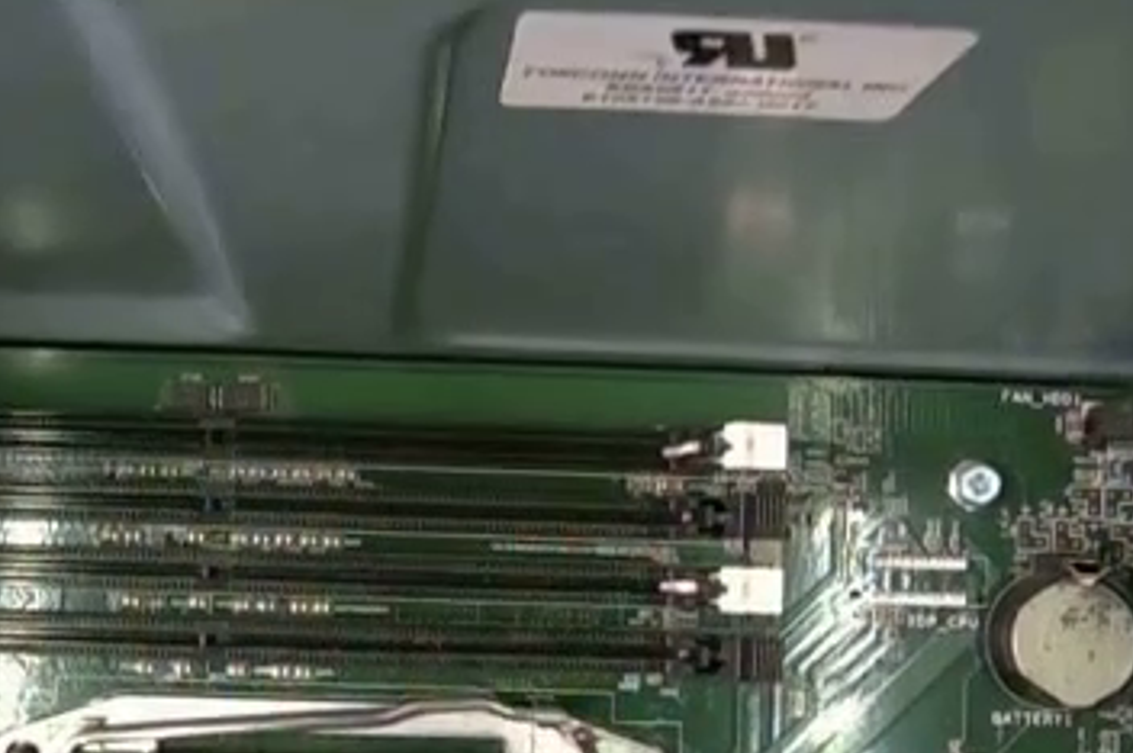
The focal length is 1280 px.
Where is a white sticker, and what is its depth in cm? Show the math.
Pixel: (616, 62)
Endpoints: (511, 57), (938, 75)
Size in the image = √((938 - 511)² + (75 - 57)²) = 427 px
True size ≈ 3.0 cm
Depth = focal length · true size / size in the image = 1280 · 3.0 / 427 = 9.0 cm
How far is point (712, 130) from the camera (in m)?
0.101
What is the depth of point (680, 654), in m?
0.190
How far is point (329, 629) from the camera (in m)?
0.195
